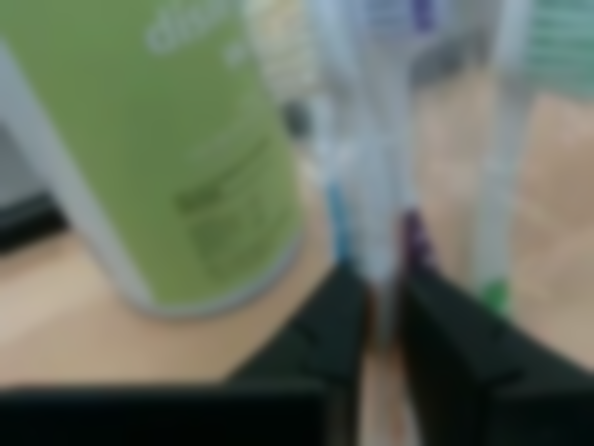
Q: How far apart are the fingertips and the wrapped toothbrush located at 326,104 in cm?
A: 4.2
